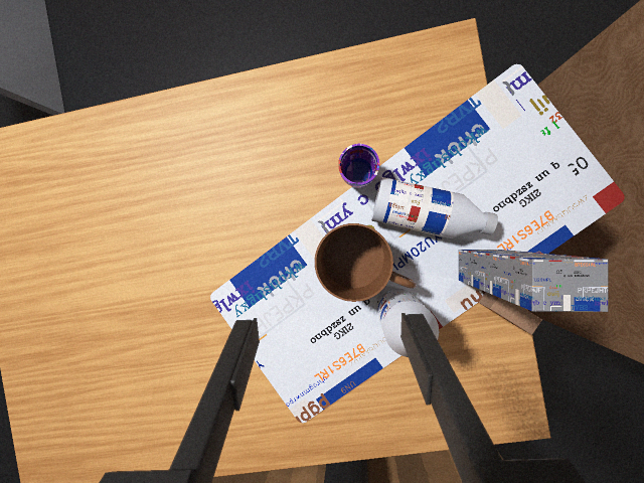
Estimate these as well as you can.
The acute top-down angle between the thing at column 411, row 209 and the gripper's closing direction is 15 degrees.
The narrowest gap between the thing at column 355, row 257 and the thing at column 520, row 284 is 7.1 centimeters.
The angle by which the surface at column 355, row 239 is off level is 0 degrees.
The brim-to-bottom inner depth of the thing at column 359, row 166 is 6.7 centimeters.
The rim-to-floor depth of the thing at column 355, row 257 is 9.2 centimeters.
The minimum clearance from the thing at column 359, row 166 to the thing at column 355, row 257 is 5.2 centimeters.
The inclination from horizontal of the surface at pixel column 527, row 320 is 0 degrees.
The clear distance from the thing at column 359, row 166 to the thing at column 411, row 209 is 0.9 centimeters.
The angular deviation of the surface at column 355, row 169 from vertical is 89 degrees.
